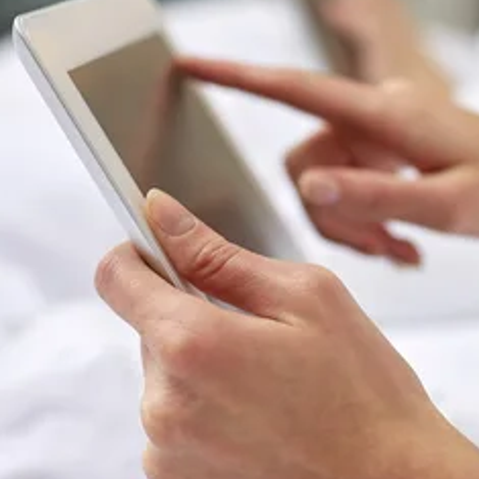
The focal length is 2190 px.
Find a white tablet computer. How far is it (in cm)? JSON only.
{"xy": [141, 121], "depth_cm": 106.4}
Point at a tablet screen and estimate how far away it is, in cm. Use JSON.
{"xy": [178, 143], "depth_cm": 109.9}
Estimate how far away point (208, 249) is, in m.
0.96
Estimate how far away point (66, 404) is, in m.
1.10
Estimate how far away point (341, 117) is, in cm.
119.5
